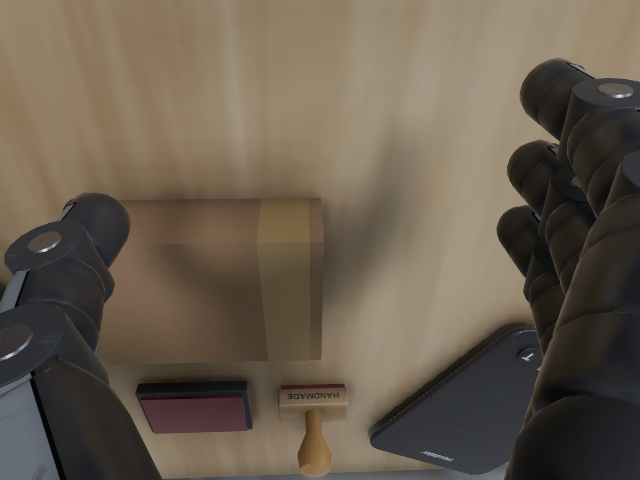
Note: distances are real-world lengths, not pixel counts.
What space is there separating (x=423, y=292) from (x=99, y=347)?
27.1 cm

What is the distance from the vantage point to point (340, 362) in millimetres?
400

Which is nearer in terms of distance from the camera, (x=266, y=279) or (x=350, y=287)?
(x=266, y=279)

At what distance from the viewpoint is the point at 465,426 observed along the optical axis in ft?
1.46

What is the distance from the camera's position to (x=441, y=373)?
417 mm

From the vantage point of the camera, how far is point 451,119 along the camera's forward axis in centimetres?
25.6

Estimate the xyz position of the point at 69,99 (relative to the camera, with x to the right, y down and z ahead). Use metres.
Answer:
(-0.135, -0.076, 0.240)

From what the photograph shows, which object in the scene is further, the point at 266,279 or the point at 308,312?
the point at 308,312

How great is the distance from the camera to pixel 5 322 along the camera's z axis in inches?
3.56

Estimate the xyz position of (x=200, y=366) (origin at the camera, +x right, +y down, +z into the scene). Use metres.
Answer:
(-0.106, 0.112, 0.395)

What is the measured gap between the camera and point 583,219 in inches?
3.88

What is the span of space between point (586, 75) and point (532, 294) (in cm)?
5.6

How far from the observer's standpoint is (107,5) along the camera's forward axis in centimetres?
21.3

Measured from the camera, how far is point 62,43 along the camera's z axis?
0.22 metres

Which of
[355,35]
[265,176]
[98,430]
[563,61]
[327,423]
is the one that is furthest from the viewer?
[327,423]

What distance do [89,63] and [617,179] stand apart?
243mm

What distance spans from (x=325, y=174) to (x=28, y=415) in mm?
222

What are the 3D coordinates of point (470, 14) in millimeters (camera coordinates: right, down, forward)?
(75, -112, 221)

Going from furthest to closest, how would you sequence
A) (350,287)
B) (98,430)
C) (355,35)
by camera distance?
(350,287), (355,35), (98,430)

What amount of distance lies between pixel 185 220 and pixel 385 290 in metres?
0.16

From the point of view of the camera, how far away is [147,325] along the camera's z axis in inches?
11.45

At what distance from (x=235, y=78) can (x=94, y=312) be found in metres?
0.17
